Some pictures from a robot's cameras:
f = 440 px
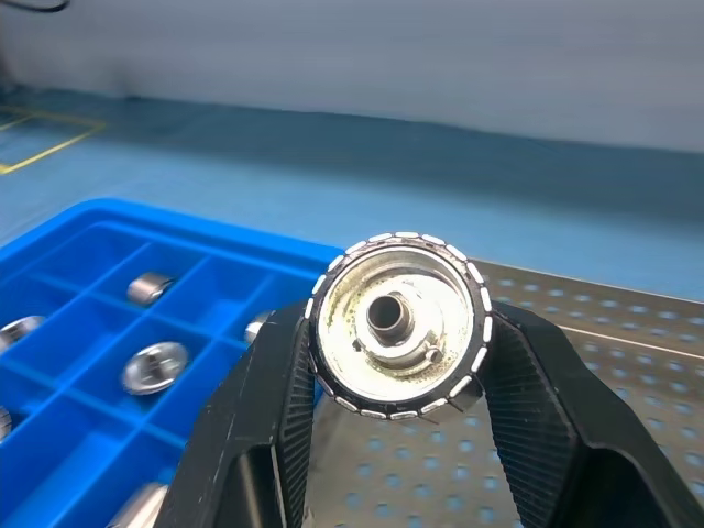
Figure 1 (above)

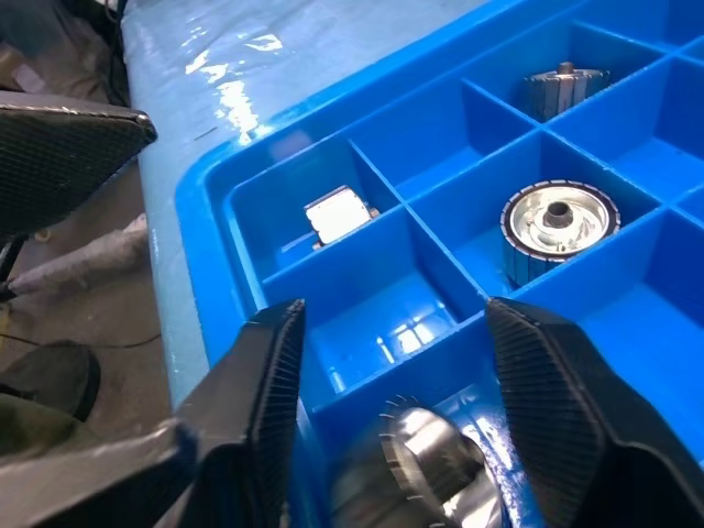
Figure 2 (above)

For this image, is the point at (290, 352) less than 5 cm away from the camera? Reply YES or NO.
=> NO
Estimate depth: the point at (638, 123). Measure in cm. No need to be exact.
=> 17
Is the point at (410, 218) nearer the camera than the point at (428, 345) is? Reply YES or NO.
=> NO
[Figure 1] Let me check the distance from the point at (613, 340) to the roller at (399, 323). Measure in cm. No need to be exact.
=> 26
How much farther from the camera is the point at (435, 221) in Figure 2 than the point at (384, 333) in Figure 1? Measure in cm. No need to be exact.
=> 8
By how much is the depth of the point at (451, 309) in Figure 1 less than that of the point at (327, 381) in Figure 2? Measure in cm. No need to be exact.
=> 7
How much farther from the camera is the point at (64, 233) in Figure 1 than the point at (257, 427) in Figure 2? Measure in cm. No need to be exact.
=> 24
